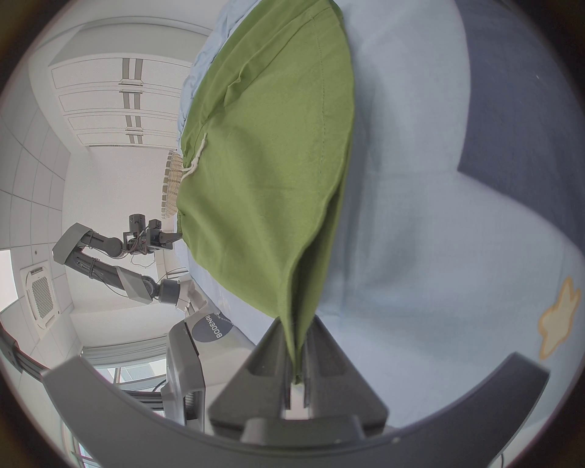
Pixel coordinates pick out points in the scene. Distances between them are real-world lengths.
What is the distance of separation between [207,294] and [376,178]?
37.8cm

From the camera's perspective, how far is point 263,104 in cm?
12.3

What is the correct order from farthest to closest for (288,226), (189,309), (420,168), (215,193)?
(189,309), (215,193), (288,226), (420,168)

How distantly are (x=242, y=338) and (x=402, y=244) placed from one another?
9.17 inches

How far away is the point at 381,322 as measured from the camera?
0.071m

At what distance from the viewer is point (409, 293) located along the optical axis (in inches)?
2.41

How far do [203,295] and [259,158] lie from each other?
35.3 centimetres

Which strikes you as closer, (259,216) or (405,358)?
(405,358)

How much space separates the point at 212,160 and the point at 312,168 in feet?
0.590

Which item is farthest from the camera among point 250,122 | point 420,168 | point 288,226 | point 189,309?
point 189,309

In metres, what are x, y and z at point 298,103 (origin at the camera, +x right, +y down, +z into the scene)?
(0.005, -0.095, 0.095)

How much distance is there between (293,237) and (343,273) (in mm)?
37

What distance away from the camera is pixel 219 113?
0.656 feet

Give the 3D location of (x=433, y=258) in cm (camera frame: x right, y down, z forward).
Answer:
(6.1, 1.0, 5.3)

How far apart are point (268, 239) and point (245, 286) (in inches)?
2.11

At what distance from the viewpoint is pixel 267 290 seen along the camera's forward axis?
0.120 m

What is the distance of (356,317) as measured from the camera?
0.082 meters

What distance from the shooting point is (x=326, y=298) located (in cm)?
10.0

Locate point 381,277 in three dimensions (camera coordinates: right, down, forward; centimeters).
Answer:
(4.5, 2.1, 7.1)

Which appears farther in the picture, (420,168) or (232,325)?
(232,325)

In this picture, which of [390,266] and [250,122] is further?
[250,122]

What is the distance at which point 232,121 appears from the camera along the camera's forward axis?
6.55 inches

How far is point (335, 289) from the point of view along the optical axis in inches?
3.61
